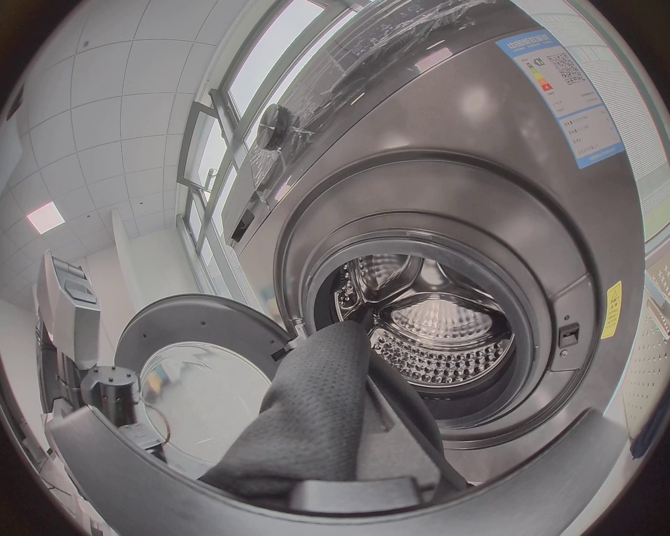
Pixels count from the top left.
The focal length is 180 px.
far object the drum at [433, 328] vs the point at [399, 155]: The drum at [433, 328]
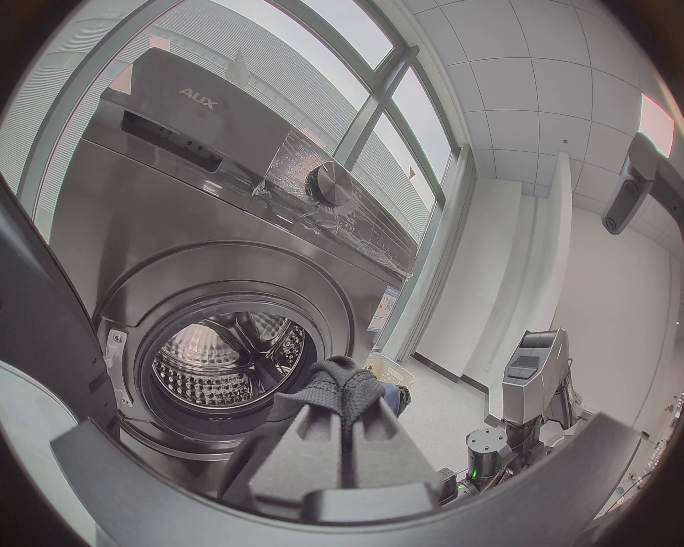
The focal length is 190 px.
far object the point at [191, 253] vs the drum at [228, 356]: The drum at [228, 356]
